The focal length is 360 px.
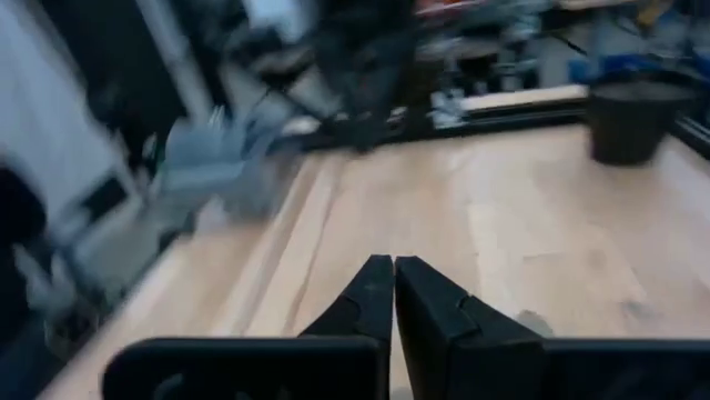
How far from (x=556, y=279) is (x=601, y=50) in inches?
85.30

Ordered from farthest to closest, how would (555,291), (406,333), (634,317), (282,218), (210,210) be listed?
1. (210,210)
2. (282,218)
3. (555,291)
4. (634,317)
5. (406,333)

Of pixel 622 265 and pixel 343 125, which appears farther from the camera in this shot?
pixel 622 265

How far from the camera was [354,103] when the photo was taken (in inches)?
8.96

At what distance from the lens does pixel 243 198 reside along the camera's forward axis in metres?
0.489

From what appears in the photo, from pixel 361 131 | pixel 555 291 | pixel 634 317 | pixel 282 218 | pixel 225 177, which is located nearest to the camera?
pixel 361 131

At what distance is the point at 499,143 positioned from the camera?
58.4cm

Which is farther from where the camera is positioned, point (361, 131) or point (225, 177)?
point (225, 177)

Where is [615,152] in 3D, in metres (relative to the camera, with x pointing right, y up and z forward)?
(0.332, 0.061, 0.458)

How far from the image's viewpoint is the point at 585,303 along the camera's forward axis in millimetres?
315

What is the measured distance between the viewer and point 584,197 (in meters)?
0.431

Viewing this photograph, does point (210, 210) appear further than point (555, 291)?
Yes

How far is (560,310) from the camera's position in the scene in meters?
0.316

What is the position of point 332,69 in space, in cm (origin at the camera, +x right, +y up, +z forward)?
(-1.6, 8.4, 23.1)

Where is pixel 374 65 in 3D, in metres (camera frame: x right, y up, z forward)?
(0.011, 0.086, 0.227)

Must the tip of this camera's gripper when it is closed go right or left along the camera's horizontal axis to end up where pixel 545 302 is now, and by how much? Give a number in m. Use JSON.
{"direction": "right", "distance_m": 0.161}

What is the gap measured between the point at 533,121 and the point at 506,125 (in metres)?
0.042

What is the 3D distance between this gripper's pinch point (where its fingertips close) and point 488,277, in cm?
29.1

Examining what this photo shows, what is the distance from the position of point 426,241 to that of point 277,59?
0.272 m

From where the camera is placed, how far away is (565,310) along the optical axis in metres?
0.315

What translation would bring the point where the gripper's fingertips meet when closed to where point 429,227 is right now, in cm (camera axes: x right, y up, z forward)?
(8.1, -1.5, 34.2)

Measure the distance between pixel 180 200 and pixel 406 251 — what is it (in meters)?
0.328

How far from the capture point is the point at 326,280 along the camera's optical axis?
413 mm

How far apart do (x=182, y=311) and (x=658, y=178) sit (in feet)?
1.936

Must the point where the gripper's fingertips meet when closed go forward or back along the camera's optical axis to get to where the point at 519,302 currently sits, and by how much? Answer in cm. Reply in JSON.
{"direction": "forward", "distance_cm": 22.4}

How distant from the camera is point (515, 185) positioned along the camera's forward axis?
0.483m

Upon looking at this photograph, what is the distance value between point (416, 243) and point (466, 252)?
0.060 m
